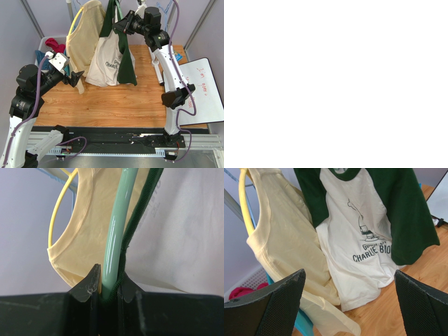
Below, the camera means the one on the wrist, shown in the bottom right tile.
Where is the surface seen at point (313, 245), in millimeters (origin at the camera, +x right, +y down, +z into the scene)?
(-66, -19, 457)

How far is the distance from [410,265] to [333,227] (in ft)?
1.119

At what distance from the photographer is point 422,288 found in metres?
0.092

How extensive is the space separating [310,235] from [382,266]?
0.927 feet

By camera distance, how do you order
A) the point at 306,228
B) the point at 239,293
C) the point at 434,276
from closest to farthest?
the point at 306,228 < the point at 434,276 < the point at 239,293

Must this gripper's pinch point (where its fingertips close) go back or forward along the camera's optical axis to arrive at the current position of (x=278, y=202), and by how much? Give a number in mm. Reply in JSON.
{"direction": "forward", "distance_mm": 223}

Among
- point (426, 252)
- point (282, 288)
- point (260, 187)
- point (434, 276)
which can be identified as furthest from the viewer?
point (426, 252)

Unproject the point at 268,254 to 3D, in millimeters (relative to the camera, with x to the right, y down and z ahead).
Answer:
(-120, 4, 285)

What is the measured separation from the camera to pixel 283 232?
1.155 ft

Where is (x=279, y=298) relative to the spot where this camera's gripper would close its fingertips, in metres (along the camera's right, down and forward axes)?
(-0.049, 0.009, -0.050)

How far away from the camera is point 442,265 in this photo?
53.5 cm

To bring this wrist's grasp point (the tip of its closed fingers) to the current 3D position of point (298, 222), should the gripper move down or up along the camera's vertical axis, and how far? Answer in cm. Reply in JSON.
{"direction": "up", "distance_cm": 10.3}

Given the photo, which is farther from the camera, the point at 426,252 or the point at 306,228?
the point at 426,252

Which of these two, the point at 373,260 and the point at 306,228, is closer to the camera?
the point at 306,228

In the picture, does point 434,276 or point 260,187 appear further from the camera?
point 434,276

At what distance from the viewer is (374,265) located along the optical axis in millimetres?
551

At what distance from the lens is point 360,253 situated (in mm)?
541

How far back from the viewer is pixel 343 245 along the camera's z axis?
540mm

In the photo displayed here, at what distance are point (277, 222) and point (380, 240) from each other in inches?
13.14

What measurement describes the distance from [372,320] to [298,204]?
17.93 inches

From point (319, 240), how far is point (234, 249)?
359mm

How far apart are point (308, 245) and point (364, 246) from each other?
8.08 inches

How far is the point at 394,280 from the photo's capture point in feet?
1.856

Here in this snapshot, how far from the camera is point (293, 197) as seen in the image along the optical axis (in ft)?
1.540

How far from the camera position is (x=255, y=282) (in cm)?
72.4

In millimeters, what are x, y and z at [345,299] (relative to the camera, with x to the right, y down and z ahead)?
(32, 166, 531)

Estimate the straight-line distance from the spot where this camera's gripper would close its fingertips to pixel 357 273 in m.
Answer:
0.410
